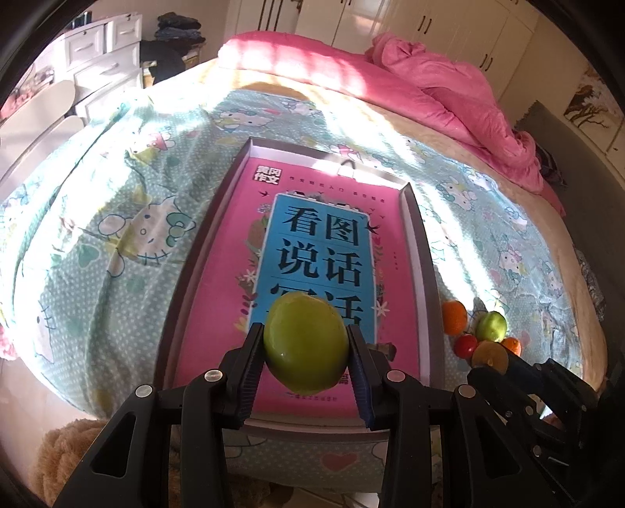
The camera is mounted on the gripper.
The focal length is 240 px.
Between the pink book seen at x=313, y=250 and the green apple seen at x=306, y=344, the greater distance from the camera belongs to the pink book.
From the grey tray seen at x=426, y=274 to the pink book seen at x=313, y=250 it is 122 millimeters.
The real width of the green apple seen at x=306, y=344 is roughly 36 millimeters.
The distance between the lens and the grey tray seen at x=426, y=274 is 233 millimeters.
